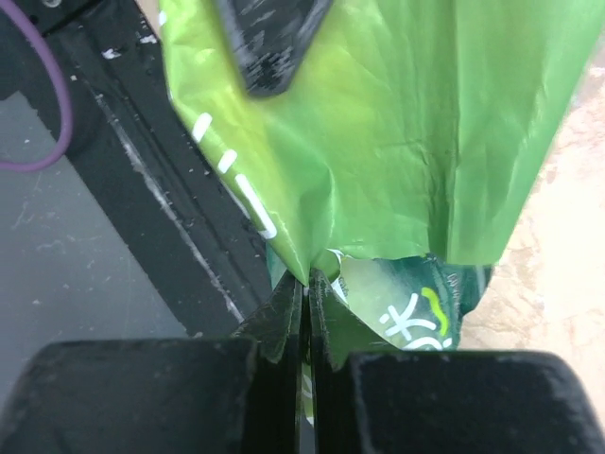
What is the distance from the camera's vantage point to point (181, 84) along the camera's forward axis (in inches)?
4.09

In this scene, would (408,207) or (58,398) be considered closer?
(58,398)

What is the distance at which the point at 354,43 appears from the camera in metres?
0.11

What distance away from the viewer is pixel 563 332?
12.30 inches

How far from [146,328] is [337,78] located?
28.3 cm

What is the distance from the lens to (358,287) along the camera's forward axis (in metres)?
0.16

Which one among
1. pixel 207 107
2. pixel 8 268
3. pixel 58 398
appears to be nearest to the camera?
pixel 58 398

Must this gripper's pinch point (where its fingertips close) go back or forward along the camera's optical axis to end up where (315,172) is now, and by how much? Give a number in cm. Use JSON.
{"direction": "back", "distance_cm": 2.1}

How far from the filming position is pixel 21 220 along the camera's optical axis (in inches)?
11.78

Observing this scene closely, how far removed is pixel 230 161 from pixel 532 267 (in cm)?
28.4

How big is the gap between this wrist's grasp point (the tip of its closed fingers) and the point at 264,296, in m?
0.17

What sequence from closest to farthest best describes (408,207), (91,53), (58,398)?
(58,398) < (408,207) < (91,53)

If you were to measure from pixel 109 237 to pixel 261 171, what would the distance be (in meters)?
0.24

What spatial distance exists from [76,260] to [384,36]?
0.30 m

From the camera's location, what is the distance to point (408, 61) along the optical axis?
0.11m

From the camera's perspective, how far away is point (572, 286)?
30.2cm

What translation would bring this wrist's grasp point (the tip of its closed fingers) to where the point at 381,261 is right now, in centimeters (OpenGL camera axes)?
(3.2, 0.6, -1.0)

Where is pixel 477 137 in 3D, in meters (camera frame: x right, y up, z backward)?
(0.053, 0.030, -0.118)

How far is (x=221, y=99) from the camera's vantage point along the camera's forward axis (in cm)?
10.8

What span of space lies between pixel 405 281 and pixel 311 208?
0.190ft

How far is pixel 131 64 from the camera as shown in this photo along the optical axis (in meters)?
0.27

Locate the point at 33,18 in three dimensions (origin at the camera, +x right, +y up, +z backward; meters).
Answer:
(-0.195, 0.151, -0.259)

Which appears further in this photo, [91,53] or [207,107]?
[91,53]

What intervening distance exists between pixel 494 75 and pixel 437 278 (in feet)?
0.28

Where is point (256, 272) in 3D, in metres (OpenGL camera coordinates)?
(-0.044, -0.033, -0.306)

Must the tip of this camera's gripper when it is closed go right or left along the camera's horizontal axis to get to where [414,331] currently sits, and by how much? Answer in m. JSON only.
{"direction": "right", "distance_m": 0.045}

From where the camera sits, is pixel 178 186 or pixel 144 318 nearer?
pixel 178 186
